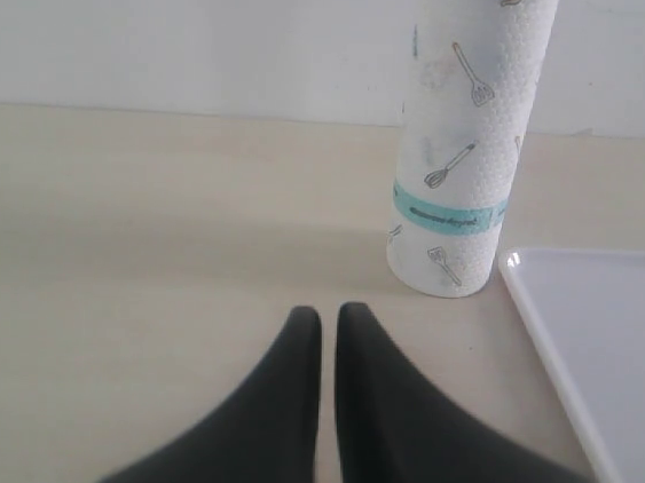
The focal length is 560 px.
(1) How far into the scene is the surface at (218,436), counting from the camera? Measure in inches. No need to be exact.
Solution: I'd estimate 3 inches.
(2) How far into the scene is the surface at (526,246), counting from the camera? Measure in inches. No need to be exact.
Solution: I'd estimate 19 inches.
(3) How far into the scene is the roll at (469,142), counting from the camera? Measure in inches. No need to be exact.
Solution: I'd estimate 14 inches.
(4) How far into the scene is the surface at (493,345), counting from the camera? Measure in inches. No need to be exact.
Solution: I'd estimate 15 inches.
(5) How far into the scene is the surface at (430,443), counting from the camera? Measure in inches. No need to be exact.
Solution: I'd estimate 3 inches.
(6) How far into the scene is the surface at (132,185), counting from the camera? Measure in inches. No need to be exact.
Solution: I'd estimate 21 inches.
